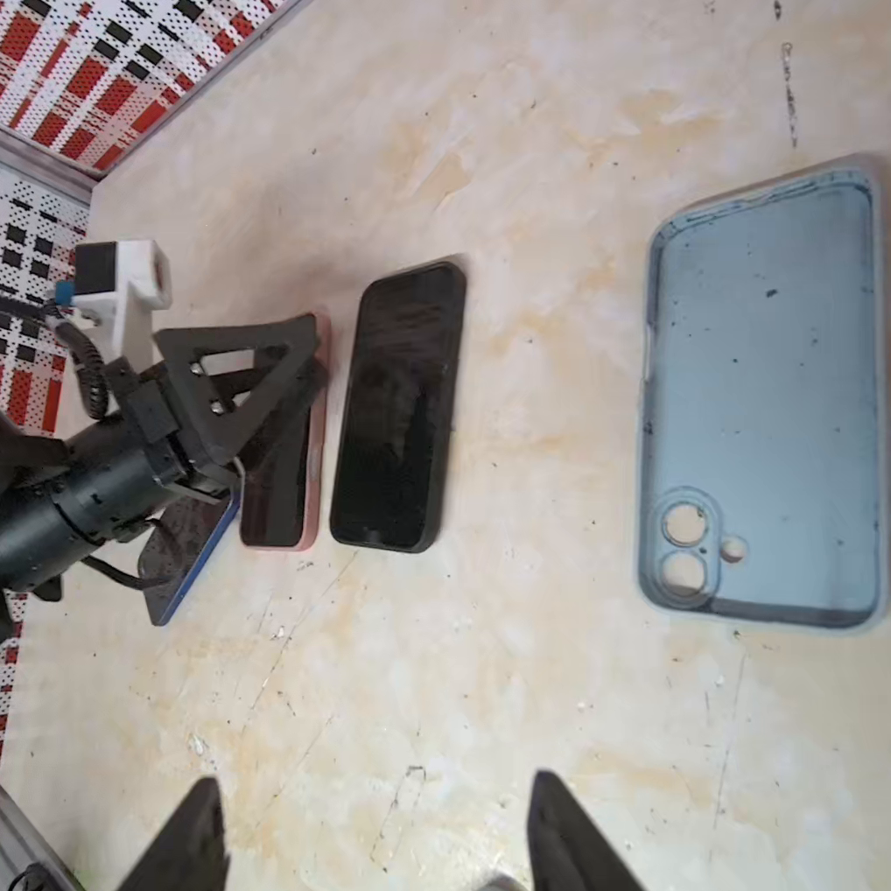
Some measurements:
**Question:** Looking at the picture, is the pink-cased phone near <284, 476> to the right or to the left of the fingertips?
**Answer:** left

**Question:** Which way must the pink-cased phone near <284, 476> move to reach the empty light-blue phone case near <764, 395>, left or right?
**Answer:** right

**Question:** Keeping the blue-cased phone near <192, 550> where it is, which way must the empty light-blue phone case near <764, 395> be moved to reach it, right or left?
**Answer:** left

**Question:** Hey, if I want the gripper to line up with the empty light-blue phone case near <764, 395>, should it head down or up in the picture?
**Answer:** up

**Question:** Can you tell me whether moving the gripper 460mm forward would bring its fingertips beyond the blue-cased phone near <192, 550>?
**Answer:** yes

**Question:** Relative to where the pink-cased phone near <284, 476> is, is the empty light-blue phone case near <764, 395> farther from the lens or closer to it?
**Answer:** closer

**Question:** Which way in the image, up or down, should the robot move the empty light-blue phone case near <764, 395> to put it at the blue-cased phone near <192, 550>?
**Answer:** down

